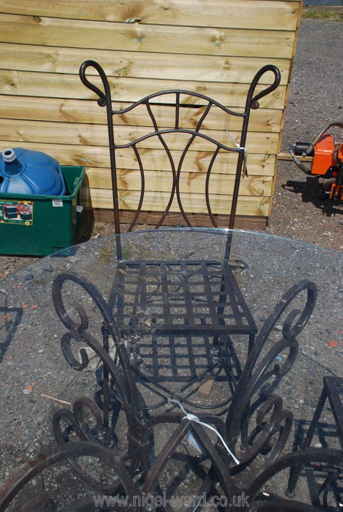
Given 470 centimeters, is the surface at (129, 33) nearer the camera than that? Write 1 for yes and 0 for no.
1
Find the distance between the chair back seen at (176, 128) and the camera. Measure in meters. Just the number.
2.085
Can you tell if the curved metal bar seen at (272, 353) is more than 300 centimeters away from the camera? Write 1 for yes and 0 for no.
0
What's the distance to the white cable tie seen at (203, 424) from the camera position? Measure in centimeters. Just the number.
145.3
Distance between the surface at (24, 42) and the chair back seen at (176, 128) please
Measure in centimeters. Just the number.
100.5
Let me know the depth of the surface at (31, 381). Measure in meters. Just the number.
1.682
